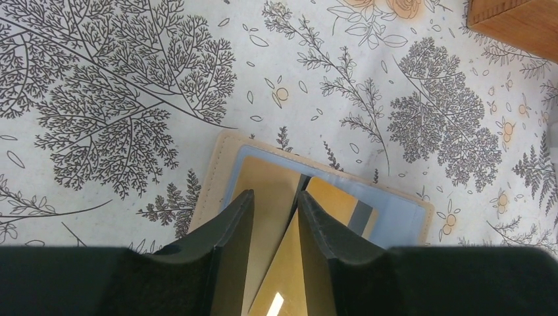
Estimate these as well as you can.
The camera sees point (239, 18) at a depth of 0.154 m.
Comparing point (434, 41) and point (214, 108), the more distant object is point (434, 41).
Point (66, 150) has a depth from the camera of 0.129 m.
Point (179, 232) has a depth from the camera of 0.148 m.
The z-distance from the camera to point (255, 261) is 0.156 m.
